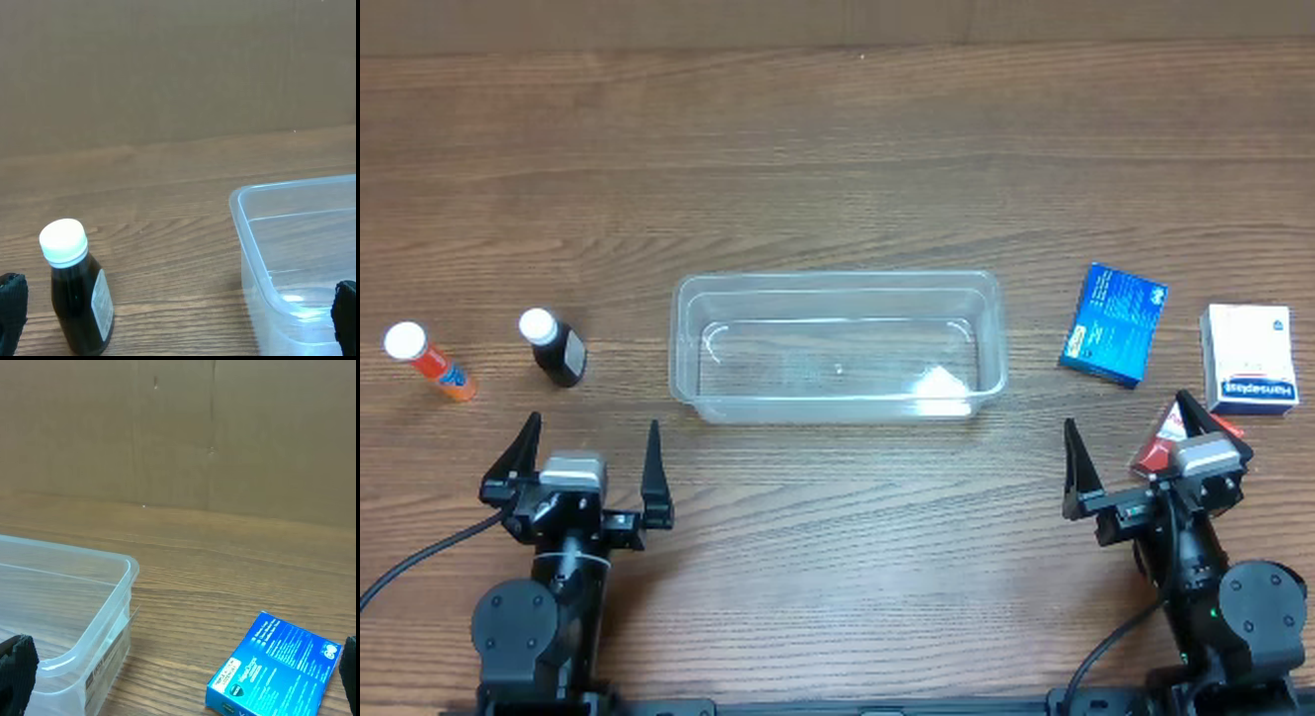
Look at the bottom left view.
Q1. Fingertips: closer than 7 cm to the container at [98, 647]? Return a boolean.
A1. false

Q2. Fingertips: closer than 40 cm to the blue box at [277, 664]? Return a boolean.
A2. true

